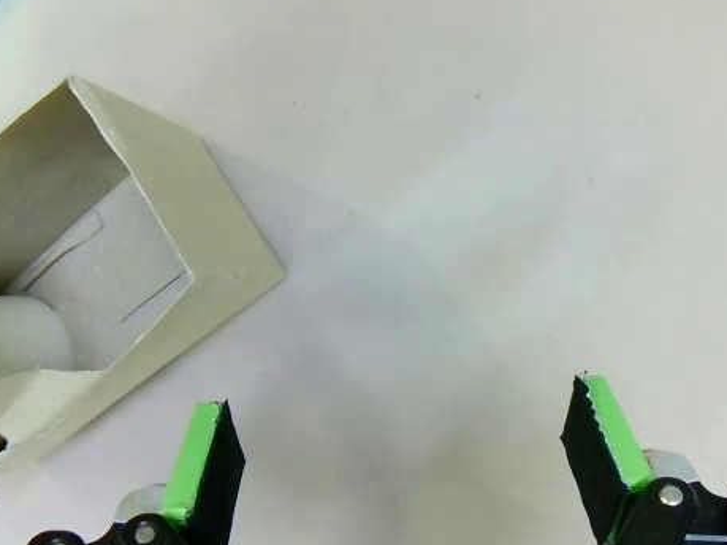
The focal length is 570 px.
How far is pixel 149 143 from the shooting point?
0.610ft

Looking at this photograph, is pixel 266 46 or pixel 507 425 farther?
pixel 266 46

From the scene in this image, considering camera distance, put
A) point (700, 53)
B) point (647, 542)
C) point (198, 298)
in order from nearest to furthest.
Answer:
point (647, 542) < point (198, 298) < point (700, 53)

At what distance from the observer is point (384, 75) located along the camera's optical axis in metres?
0.243

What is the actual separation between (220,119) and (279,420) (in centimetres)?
13.9

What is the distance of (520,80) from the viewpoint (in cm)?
23.4

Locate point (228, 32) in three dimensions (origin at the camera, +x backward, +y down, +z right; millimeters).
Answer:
(-256, -115, -65)

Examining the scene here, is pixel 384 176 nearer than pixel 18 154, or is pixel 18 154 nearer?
pixel 18 154

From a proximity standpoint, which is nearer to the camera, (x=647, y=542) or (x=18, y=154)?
(x=647, y=542)

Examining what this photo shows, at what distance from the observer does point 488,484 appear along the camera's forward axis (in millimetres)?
231

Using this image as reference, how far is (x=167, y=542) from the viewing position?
89 mm

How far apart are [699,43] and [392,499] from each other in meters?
0.251

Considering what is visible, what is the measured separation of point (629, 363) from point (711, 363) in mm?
40

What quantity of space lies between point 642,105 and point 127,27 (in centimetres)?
25.6

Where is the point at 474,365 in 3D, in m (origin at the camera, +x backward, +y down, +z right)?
(-0.233, 0.039, 0.046)

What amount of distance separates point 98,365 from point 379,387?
5.44 inches

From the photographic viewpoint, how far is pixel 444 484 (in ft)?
0.767

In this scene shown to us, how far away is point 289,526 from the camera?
24.3cm

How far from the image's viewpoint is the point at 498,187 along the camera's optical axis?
9.22 inches

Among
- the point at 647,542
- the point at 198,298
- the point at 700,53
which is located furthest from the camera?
the point at 700,53

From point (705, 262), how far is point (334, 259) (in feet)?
0.532

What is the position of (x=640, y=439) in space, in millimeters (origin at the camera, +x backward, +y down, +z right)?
(-221, 72, 119)

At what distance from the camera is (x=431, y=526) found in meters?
0.234
